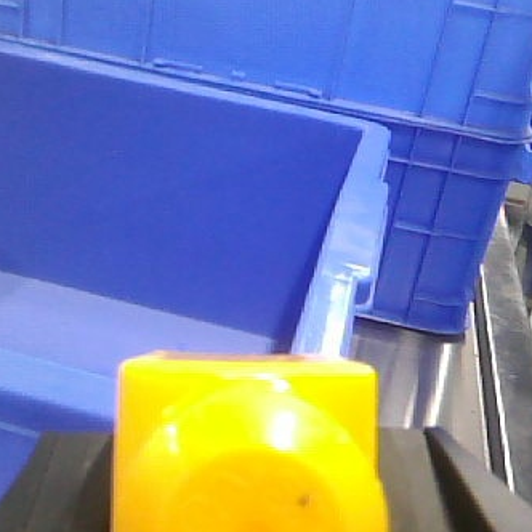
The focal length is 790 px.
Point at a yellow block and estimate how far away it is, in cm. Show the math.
Position in the image: (250, 518)
Edge pixels: (111, 520), (388, 520)
Span in the image = 388 − 111 = 277 px
True span ≈ 2.9 cm
Distance = focal length × true span ÷ span in the image = 790 × 2.9 ÷ 277 = 8.3 cm
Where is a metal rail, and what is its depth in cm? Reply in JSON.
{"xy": [513, 383], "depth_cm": 54.5}
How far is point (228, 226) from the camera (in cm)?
54.8
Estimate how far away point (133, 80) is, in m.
0.525
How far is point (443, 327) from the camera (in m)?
0.614
